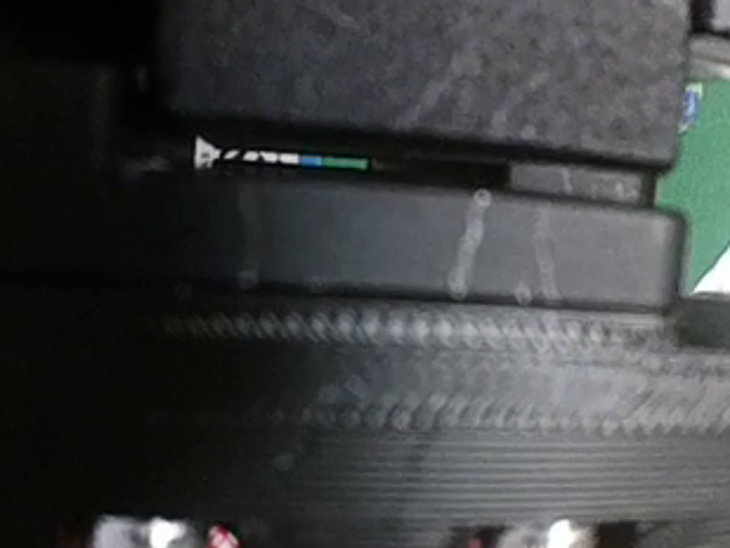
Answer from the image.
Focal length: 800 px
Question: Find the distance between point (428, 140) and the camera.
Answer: Point (428, 140) sits about 3.8cm away.

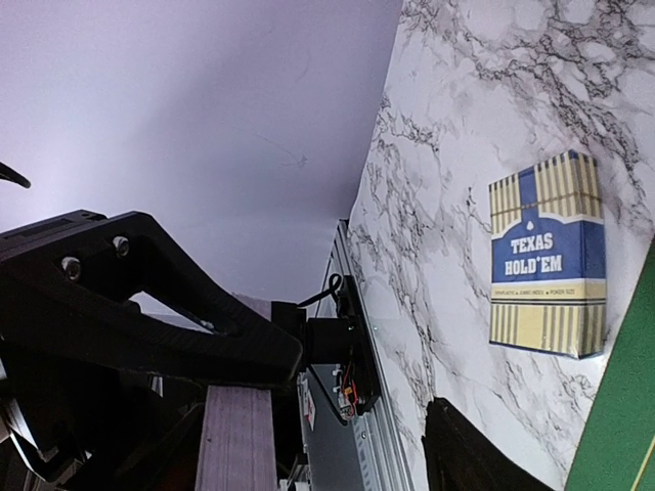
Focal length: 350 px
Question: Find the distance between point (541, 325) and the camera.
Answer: Point (541, 325) sits about 13.6cm away.

